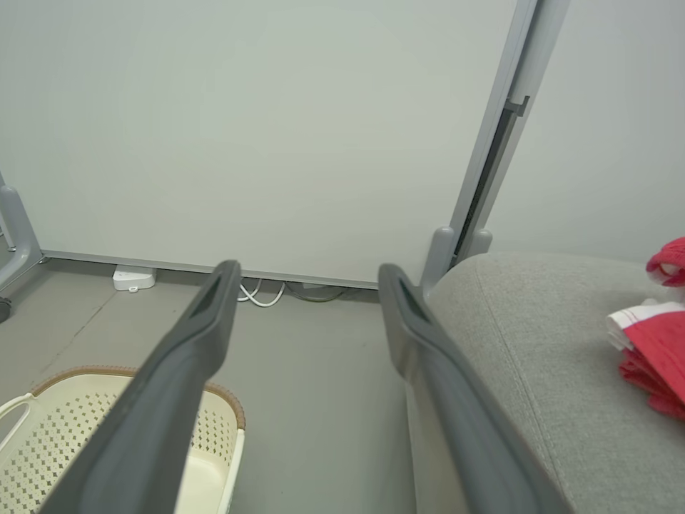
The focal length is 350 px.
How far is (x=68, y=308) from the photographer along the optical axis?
732 millimetres

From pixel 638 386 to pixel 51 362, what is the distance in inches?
34.25

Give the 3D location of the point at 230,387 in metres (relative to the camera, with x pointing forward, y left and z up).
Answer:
(0.637, 0.211, -0.245)

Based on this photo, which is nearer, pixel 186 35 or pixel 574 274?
pixel 574 274

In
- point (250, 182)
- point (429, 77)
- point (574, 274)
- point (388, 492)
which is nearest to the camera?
point (574, 274)

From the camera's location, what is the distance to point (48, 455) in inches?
17.07

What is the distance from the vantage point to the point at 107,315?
73.1 centimetres

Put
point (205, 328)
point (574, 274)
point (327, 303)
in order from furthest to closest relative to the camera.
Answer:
point (327, 303) > point (574, 274) > point (205, 328)

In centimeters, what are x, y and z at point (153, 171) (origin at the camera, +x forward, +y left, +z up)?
(66.8, 38.2, 17.3)

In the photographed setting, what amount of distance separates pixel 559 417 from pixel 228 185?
0.632 m

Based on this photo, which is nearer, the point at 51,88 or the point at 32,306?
the point at 51,88

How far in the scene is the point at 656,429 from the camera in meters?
0.251

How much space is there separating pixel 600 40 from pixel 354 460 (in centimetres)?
77.0

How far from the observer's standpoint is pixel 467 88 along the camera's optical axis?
597 millimetres

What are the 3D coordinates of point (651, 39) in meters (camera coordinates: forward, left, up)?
(0.549, -0.483, 0.339)

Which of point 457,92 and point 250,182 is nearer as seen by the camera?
point 457,92

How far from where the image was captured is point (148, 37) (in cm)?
53.9

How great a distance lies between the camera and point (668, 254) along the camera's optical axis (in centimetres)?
30.8

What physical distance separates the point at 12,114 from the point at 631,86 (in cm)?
111.7

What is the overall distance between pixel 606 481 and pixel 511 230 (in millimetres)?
587

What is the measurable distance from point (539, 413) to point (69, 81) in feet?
2.737

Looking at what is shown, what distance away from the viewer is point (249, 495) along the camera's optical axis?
0.495 m

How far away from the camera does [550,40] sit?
1.823 feet
